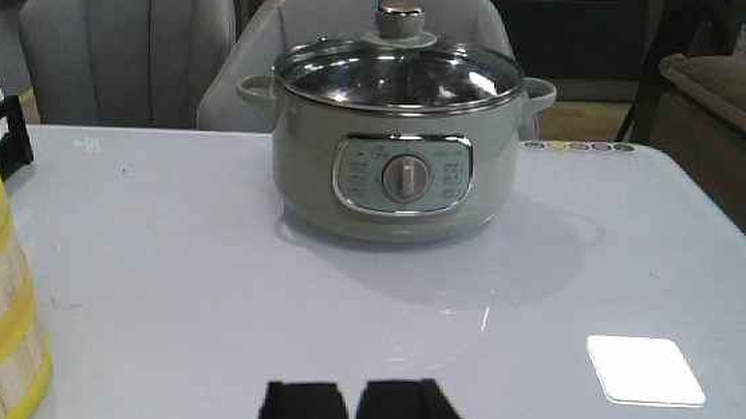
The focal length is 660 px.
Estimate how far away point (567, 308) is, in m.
0.55
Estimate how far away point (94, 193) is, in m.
0.71
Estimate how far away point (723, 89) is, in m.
1.38
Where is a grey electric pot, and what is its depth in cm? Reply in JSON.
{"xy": [395, 139], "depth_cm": 54.5}
